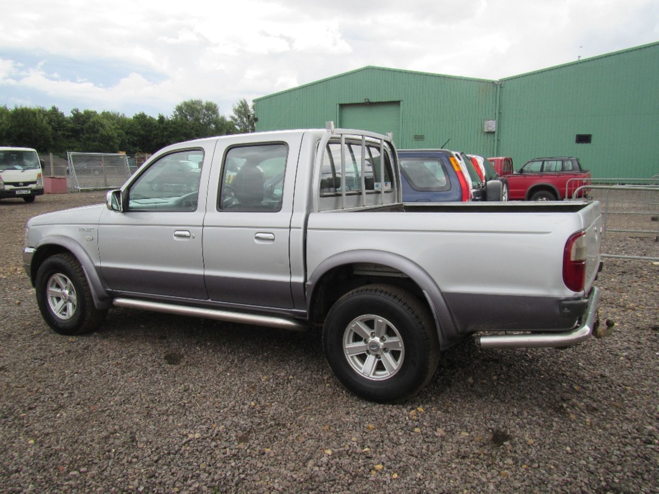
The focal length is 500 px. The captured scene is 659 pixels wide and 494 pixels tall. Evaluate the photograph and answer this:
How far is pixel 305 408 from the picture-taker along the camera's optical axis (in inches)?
131

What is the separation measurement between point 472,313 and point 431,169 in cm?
507

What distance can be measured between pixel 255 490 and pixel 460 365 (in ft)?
6.61

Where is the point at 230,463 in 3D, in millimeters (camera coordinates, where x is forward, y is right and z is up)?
(2740, -539, -1180)

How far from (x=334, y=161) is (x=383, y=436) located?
2056 millimetres

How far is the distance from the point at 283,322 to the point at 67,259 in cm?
231

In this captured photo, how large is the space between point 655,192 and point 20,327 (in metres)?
9.09

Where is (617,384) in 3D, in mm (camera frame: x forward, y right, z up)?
(3594, 2057, -984)

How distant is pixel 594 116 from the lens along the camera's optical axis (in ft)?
78.8

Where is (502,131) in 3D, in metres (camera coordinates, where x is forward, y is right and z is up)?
(25.34, 8.70, 5.83)

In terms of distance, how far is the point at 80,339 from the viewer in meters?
4.64

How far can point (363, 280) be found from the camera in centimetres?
368

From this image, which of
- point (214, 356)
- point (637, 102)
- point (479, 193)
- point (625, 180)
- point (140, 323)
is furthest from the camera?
point (637, 102)

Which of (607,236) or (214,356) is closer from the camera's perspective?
(214,356)

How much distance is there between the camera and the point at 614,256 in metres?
7.28

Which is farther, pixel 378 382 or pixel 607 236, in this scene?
pixel 607 236

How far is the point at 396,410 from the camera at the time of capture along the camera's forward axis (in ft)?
10.8

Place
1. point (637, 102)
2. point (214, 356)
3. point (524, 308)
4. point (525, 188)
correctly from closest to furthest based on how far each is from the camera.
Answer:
1. point (524, 308)
2. point (214, 356)
3. point (525, 188)
4. point (637, 102)

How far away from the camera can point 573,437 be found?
116 inches

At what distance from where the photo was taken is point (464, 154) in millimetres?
8875

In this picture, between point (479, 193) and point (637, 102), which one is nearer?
point (479, 193)

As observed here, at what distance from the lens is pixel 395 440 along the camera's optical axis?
294 centimetres

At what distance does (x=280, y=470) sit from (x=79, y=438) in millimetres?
1259
